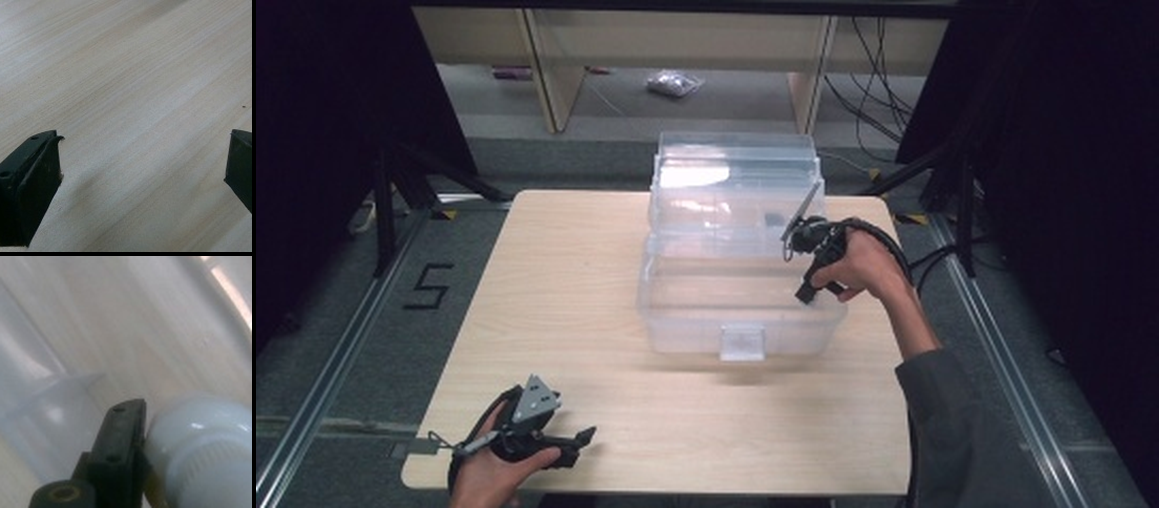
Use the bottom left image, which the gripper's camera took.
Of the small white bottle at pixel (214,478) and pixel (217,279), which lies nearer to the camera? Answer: The small white bottle at pixel (214,478).
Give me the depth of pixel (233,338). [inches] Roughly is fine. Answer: About 8 inches.
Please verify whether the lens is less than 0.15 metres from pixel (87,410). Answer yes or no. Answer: No.
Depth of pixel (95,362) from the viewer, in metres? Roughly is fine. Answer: About 0.22 metres.
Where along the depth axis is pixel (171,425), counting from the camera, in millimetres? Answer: About 85 millimetres.
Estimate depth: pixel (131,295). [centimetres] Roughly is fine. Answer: About 21 centimetres.
